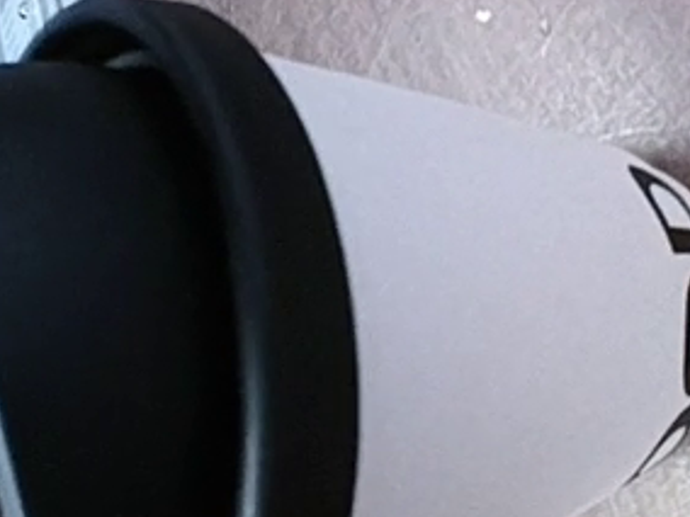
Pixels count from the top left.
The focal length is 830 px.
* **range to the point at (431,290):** 7.6 centimeters
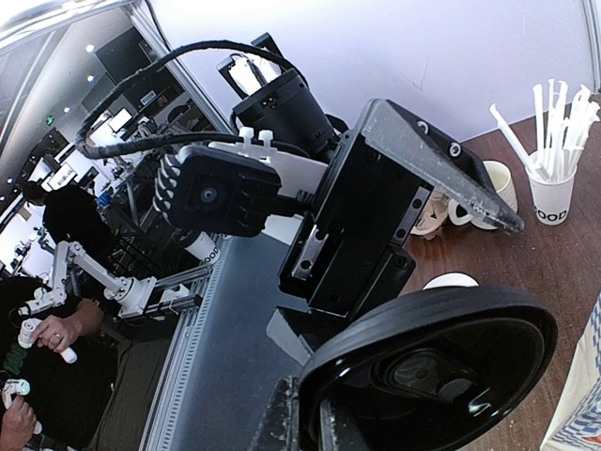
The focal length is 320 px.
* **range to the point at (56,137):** 321.4 centimeters
